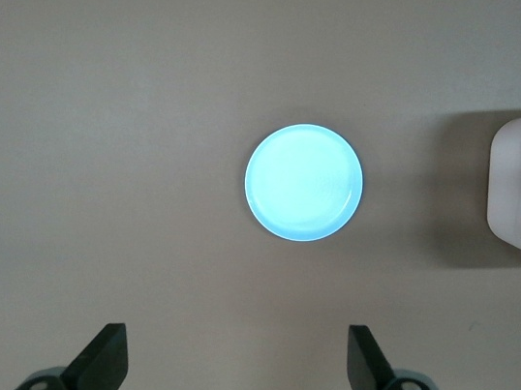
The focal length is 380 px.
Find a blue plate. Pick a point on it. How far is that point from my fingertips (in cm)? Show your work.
Where the fingertips would meet: pixel (237, 346), depth ≈ 16.4 cm
Blue plate: pixel (304, 183), depth ≈ 61.0 cm
Ahead = object depth - fingertip depth = 61.0 - 16.4 = 44.6 cm
Right of the fingertips ≈ 8.1 cm
Down from the fingertips ≈ -9.6 cm
Distance = sqrt(ahead^2 + right^2 + down^2) = sqrt(44.6^2 + 8.1^2 + (-9.6)^2) = 46.3 cm
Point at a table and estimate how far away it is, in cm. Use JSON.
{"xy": [236, 345], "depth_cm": 65.7}
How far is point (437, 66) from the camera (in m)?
0.582
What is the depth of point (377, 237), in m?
0.624
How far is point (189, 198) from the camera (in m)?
0.620
